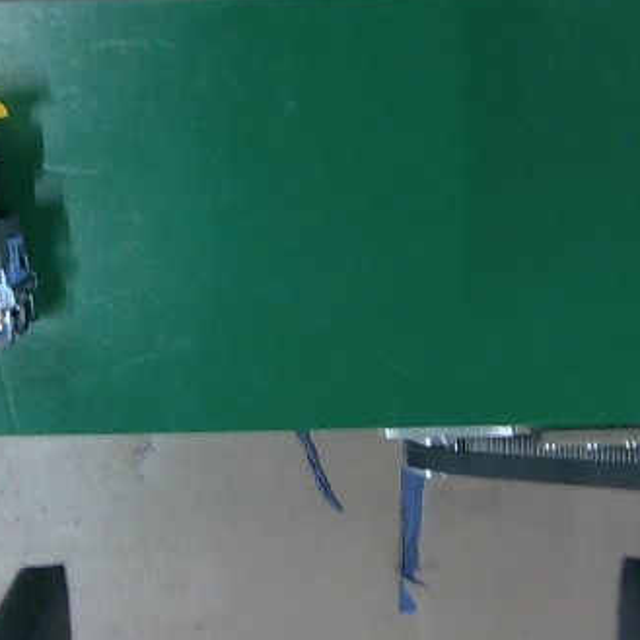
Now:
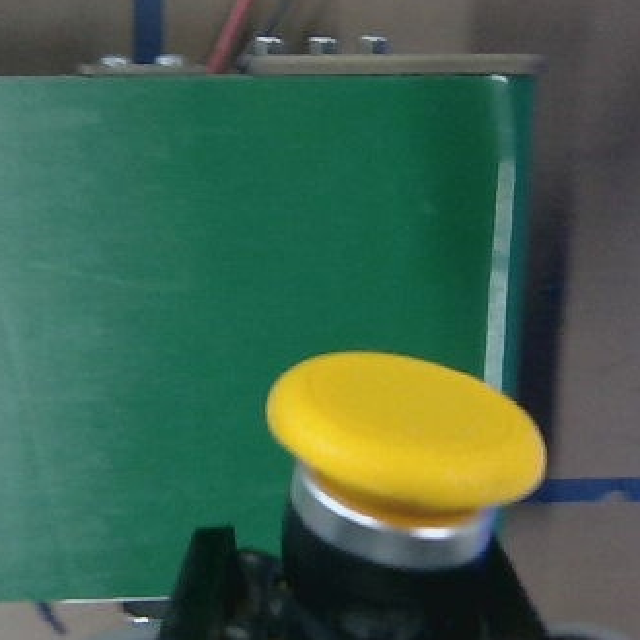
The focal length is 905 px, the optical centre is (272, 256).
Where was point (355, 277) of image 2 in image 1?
[628, 149]
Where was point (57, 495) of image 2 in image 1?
[377, 338]
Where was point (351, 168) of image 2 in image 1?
[625, 56]
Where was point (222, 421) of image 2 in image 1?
[516, 275]
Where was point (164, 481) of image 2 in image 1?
[466, 327]
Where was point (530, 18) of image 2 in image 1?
out of view
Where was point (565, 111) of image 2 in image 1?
out of view
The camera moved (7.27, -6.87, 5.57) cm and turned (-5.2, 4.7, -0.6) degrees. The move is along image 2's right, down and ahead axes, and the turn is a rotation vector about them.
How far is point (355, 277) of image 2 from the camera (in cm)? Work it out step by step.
Same point in image 1: (628, 149)
Lens distortion: small
With the camera's turn undone = (628, 149) rotated by (5.2, -4.7, 0.6) degrees = (551, 72)
Shift in y = 72 − 277 = -205 px
Pixels from centre = 72 − 256 = -184 px
Depth = (focal length × move down − pixels from centre × move ahead) / shift = (905 × (-6.87) − (-184) × 5.57) / (-205) = (-6217.35 − (-1024.88)) / (-205) = -5192.47 / (-205) = 25.3 cm
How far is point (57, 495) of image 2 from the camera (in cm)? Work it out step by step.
Same point in image 1: (377, 338)
Lens distortion: small
With the camera's turn undone = (377, 338) rotated by (5.2, -4.7, 0.6) degrees = (302, 256)
Shift in x = 302 − 57 = 245 px
Pixels from centre = 302 − 272 = 30 px
Depth = (focal length × move right − pixels from centre × move ahead) / shift = (905 × 7.27 − 30 × 5.57) / 245 = (6579.35 − 167.1) / 245 = 6412.25 / 245 = 26.2 cm
